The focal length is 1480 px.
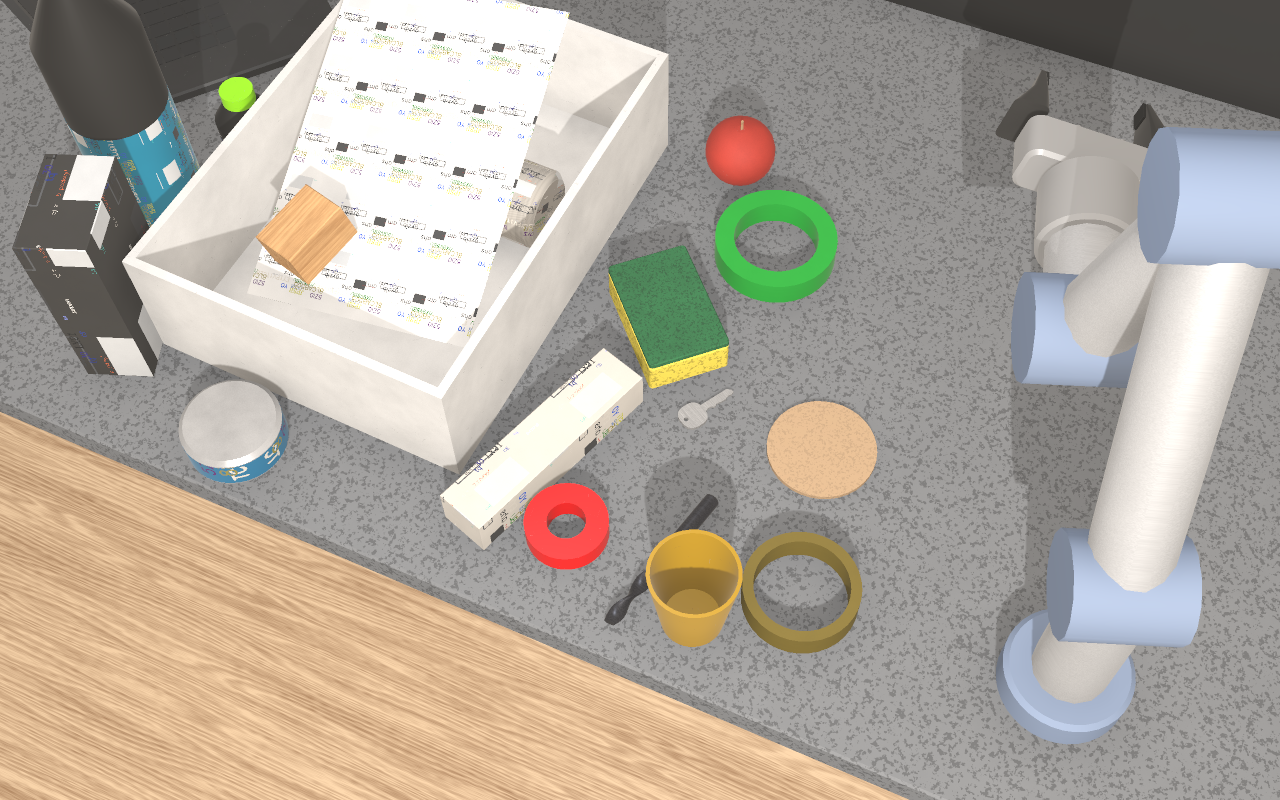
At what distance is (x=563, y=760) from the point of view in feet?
6.194

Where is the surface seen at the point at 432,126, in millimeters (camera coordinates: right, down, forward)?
(-176, -232, 1254)

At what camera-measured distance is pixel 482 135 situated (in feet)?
4.068

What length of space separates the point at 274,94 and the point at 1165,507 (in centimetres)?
82.5

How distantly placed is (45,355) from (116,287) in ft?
0.500

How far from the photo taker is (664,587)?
3.760ft

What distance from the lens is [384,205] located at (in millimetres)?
1250

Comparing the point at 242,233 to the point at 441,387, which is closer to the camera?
the point at 441,387

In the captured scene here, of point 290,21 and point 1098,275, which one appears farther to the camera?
point 290,21

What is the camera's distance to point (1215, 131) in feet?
2.587

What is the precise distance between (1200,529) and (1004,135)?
367mm

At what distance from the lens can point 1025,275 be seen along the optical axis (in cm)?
98.4

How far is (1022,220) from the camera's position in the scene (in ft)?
4.478

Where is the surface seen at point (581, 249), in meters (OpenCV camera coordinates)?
(-0.051, -0.132, 1.299)

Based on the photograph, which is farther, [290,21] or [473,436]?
[290,21]

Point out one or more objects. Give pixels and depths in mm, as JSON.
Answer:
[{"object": "sponge", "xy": [668, 316], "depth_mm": 1266}, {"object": "can", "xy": [233, 431], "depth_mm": 1214}]

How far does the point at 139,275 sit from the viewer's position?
1.207 m

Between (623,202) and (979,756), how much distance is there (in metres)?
0.581
